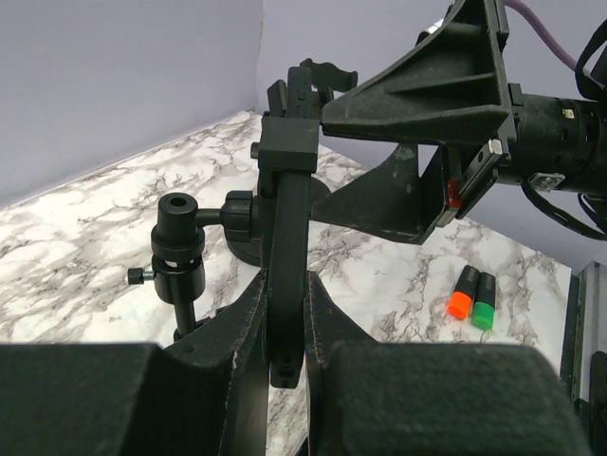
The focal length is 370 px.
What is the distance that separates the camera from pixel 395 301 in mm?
501

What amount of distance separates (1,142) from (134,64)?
21.5cm

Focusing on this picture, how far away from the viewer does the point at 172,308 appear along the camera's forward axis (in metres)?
0.433

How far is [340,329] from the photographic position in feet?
0.288

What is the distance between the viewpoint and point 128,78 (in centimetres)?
57.6

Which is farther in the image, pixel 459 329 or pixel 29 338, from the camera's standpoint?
pixel 459 329

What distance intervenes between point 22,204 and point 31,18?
0.781 ft

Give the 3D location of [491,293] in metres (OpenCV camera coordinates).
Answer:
(0.264, 0.086, 0.527)

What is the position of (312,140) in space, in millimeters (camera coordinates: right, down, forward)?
(2, -37, 147)

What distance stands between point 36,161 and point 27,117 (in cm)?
6.7

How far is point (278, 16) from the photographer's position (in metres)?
0.733

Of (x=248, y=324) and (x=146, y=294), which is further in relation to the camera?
(x=146, y=294)

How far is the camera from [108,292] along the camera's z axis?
0.434m

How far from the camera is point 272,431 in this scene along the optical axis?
0.353m

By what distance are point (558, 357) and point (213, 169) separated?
1.928ft

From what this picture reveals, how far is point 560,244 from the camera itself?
0.648 metres

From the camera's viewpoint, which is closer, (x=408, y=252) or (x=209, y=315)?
(x=209, y=315)

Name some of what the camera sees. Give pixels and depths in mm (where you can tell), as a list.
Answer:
- green marker [485,302]: 507 mm
- orange marker [460,304]: 498 mm
- thin pole [184,314]
